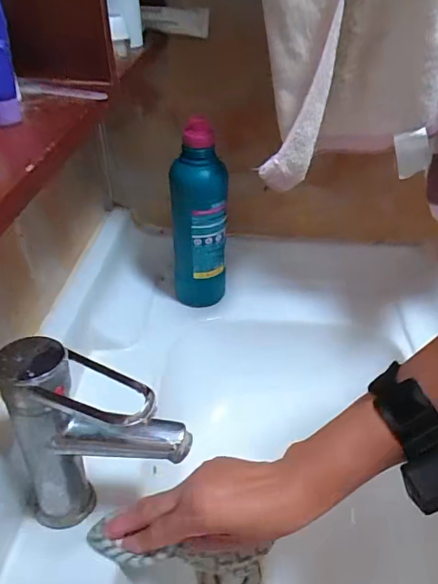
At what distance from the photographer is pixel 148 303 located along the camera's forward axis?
597 mm

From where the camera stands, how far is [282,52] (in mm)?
408

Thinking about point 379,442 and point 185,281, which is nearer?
point 379,442

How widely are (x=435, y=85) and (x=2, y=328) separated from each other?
1.443 ft

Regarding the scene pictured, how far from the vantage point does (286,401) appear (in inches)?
21.82

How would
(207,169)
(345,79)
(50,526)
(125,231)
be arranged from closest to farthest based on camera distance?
(50,526) → (345,79) → (207,169) → (125,231)

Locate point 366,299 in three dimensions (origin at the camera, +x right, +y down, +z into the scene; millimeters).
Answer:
(201, 10, 618)

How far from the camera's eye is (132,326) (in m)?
0.56

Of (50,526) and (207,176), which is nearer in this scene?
(50,526)

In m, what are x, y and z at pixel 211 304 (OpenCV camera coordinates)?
(-0.009, 0.018, 0.624)

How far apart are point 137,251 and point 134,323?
0.14 metres

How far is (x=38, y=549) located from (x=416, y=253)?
0.58 metres

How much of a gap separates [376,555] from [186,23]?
63.9 centimetres

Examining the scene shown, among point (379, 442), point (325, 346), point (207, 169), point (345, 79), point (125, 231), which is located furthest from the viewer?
point (125, 231)

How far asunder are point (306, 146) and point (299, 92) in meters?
0.05

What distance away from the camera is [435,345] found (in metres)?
0.36

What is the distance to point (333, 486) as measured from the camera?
0.33m

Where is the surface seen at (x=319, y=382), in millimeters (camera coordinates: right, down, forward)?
(125, 113, 560)

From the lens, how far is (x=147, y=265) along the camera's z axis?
2.186 feet

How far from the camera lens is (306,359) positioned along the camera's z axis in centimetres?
57.7

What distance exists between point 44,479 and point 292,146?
13.48 inches

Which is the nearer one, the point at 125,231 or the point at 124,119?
the point at 124,119

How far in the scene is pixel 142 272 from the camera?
2.132 feet
